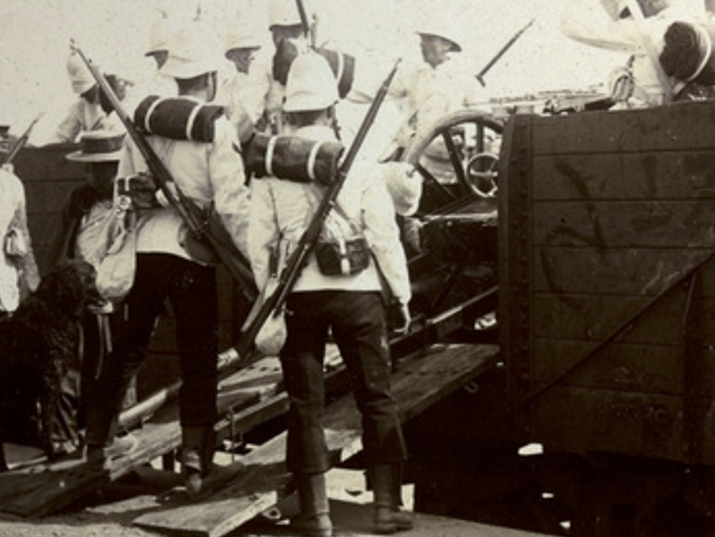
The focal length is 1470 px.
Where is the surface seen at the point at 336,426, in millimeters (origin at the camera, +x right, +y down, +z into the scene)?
(-110, 840, 7855)

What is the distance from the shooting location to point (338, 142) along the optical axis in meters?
7.43

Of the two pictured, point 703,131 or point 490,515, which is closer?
point 703,131

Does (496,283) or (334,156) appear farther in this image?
(496,283)

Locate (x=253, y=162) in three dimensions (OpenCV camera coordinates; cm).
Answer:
(-53, -54, 756)

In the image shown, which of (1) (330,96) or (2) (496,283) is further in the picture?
(2) (496,283)

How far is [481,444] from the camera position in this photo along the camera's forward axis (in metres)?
8.54

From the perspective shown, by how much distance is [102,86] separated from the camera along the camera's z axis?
26.5 feet

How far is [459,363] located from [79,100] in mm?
3864

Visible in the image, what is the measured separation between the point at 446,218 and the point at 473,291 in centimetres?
48

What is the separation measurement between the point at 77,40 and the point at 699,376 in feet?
12.6

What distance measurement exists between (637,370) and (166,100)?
9.50ft

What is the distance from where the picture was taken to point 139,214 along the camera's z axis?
809 centimetres

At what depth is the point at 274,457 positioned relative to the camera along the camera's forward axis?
7.90 m

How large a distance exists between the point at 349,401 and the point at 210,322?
3.12 ft

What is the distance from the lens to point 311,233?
24.0ft

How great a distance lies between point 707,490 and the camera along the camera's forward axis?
722 centimetres

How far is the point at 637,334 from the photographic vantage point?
7.32 meters

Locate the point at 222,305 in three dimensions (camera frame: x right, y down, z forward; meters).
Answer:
(-0.91, 0.25, 9.92)

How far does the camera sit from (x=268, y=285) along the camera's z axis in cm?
751

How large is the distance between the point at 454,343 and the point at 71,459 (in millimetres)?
2368
